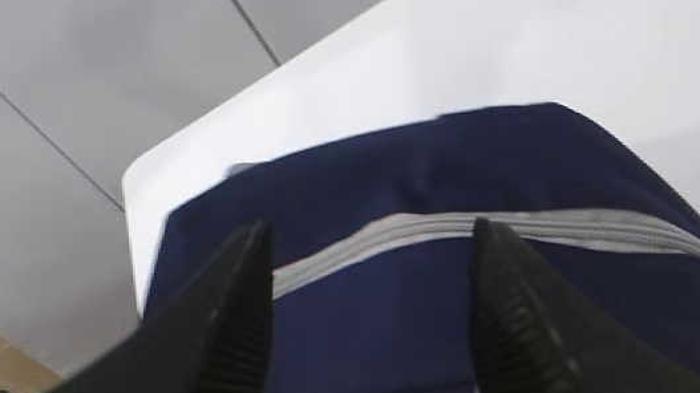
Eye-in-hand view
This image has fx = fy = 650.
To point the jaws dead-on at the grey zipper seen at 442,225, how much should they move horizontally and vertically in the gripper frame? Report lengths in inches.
1.1 in to the right and 2.0 in down
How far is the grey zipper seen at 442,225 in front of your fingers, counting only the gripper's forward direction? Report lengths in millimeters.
roughly 87 mm
